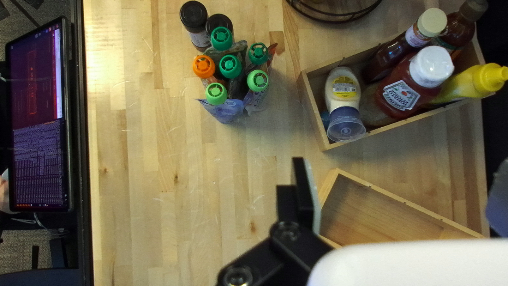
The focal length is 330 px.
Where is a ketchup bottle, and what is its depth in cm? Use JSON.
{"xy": [392, 99], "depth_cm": 54.5}
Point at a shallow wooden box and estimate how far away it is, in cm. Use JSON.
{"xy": [313, 76], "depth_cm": 60.7}
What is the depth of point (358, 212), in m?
0.63
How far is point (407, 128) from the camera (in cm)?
64.8
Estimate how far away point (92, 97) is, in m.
0.63
